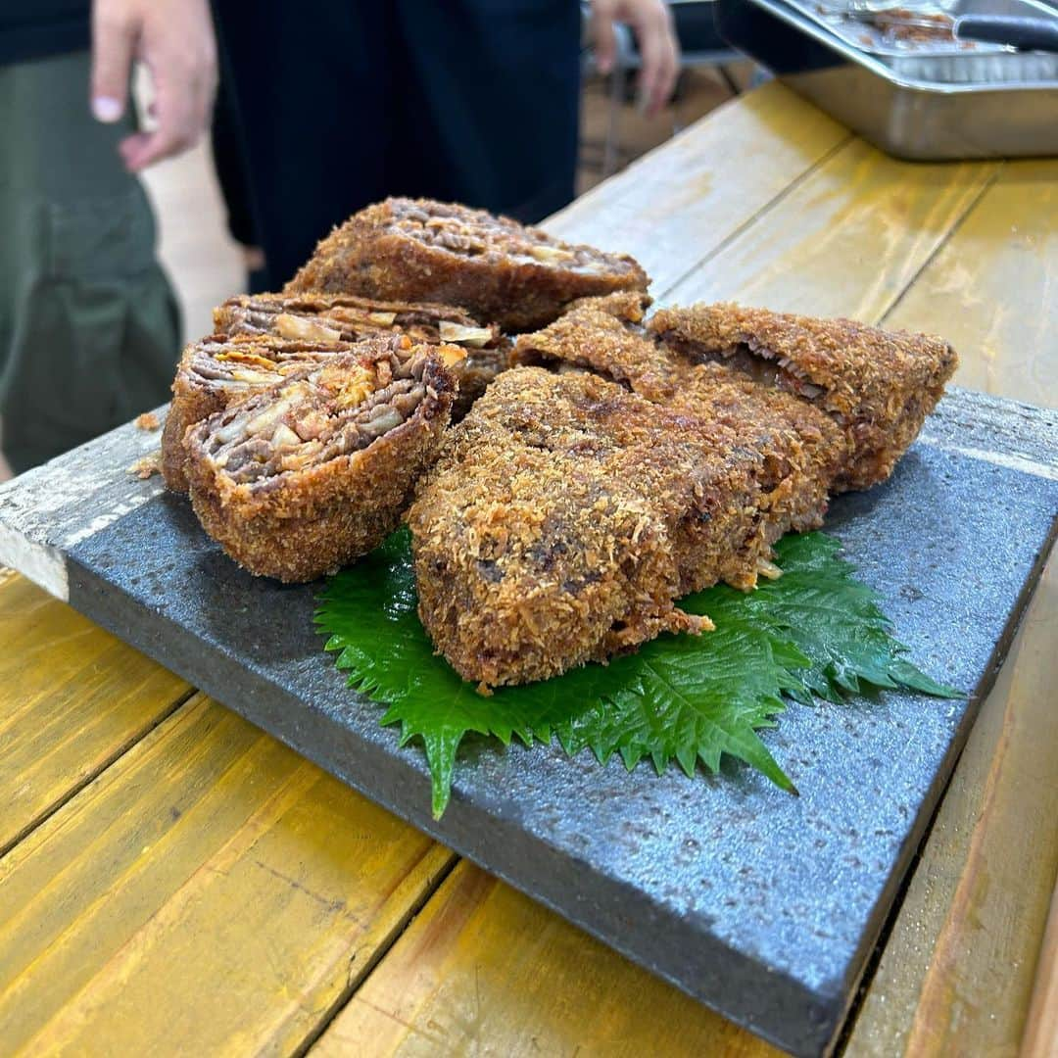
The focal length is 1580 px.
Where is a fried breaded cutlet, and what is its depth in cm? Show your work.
Pixel: (576, 526)
Endpoints: (417, 580), (763, 459)
Apparent span = sqrt((763 - 417)^2 + (580 - 459)^2) = 367 px
Physical span: about 8.5 cm
Distance from the camera = focal length * physical span / apparent span = 1580 * 8.5 / 367 = 36.6 cm
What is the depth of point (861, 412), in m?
0.408
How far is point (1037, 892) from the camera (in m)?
0.347
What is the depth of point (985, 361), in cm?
51.4
